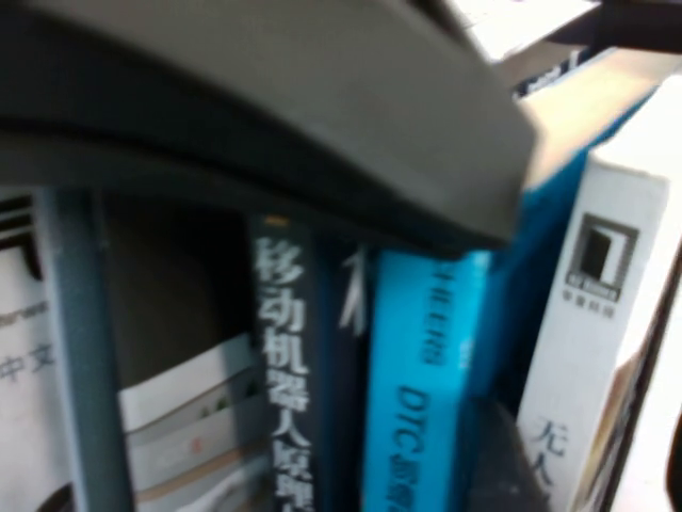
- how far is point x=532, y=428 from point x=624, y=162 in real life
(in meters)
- 0.048 meters
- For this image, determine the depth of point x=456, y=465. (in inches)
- 4.4 inches
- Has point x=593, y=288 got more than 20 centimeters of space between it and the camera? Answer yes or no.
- no
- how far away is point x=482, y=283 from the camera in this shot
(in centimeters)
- 9.7 centimeters
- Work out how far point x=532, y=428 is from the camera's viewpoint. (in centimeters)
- 11.1 centimeters
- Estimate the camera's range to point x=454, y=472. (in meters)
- 0.112 meters
